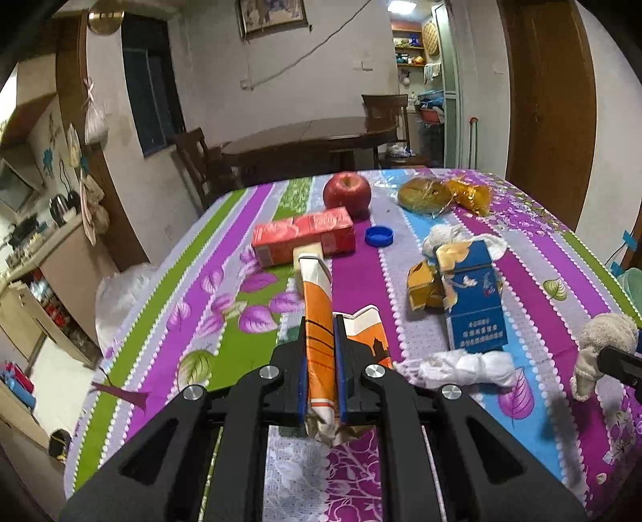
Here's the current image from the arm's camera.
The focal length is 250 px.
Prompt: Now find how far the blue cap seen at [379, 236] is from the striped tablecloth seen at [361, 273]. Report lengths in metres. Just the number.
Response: 0.079

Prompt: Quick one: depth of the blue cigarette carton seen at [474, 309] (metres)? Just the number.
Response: 0.183

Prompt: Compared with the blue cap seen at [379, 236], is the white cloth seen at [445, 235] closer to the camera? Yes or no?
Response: yes

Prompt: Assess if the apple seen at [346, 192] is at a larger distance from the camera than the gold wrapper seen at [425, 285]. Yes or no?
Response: yes

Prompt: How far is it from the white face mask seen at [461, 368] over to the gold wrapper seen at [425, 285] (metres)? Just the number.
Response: 0.083

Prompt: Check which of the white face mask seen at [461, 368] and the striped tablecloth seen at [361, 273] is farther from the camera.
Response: striped tablecloth

